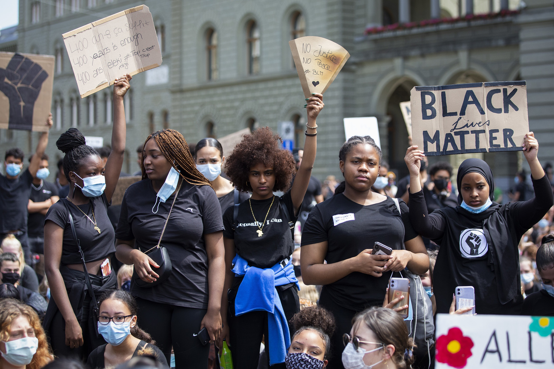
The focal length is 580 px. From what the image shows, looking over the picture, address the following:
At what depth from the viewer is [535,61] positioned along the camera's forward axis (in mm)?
18082

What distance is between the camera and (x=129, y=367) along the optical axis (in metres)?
1.92

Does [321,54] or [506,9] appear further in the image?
[506,9]

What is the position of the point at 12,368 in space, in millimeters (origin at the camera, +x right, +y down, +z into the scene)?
(-1555, 1082, 3440)

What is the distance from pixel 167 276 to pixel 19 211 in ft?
15.5

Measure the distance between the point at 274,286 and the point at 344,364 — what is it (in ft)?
3.27

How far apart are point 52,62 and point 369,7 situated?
1921cm

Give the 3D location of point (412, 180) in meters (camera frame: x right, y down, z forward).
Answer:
(0.88, -0.03, 3.79)

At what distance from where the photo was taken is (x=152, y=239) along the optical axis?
3952 millimetres

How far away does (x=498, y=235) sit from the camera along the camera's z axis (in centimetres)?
377

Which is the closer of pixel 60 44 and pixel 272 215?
pixel 272 215

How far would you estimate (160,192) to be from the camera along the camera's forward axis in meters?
4.02

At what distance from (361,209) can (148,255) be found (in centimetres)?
144

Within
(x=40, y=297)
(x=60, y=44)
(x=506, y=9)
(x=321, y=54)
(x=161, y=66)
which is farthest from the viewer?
(x=60, y=44)

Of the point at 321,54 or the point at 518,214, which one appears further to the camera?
the point at 321,54

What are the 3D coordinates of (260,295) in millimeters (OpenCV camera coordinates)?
(-116, 755, 3985)

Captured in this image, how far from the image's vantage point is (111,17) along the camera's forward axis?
5010 mm

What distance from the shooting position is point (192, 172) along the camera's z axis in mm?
4200

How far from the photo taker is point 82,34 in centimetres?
509

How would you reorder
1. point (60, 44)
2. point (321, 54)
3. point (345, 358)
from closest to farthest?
point (345, 358), point (321, 54), point (60, 44)

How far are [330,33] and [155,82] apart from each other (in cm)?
1257

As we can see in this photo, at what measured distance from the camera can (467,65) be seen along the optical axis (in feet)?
69.1

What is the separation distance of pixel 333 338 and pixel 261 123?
916 inches
